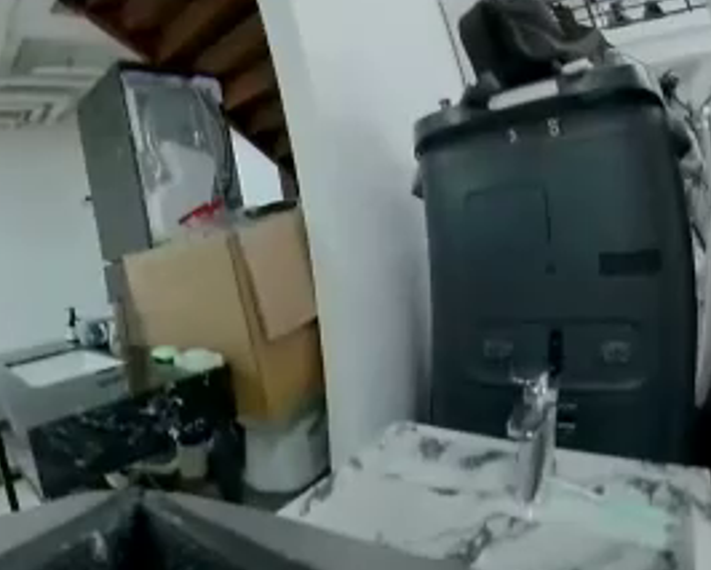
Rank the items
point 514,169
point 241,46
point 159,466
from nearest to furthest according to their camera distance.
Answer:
1. point 514,169
2. point 159,466
3. point 241,46

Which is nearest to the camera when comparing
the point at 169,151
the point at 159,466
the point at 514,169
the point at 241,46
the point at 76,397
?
the point at 76,397

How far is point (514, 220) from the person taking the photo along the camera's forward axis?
33.25 inches

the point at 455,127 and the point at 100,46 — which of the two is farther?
the point at 100,46

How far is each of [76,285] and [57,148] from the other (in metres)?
1.170

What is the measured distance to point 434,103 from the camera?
5.171 feet

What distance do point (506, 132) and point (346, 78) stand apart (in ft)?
1.448

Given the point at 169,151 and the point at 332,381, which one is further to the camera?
the point at 169,151

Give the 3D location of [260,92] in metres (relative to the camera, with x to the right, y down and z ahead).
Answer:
(-0.501, -1.189, 2.360)

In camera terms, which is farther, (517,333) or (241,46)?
(241,46)

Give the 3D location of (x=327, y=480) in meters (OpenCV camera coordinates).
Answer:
(-0.022, 0.251, 0.515)

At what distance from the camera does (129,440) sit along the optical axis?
68.2cm

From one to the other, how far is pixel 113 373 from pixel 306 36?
96.1cm

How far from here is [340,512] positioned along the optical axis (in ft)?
1.633

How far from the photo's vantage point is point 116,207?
153.2cm

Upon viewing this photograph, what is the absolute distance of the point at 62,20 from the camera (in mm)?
1598

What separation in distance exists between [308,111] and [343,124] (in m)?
0.107

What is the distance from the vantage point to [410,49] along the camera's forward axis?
4.789ft

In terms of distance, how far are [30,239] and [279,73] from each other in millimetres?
2583

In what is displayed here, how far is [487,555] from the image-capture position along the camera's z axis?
51.4cm

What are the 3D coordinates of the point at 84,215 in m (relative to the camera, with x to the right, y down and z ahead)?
(-2.090, -0.600, 2.695)

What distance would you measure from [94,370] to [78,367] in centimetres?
9.3

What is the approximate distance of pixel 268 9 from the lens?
0.911 meters
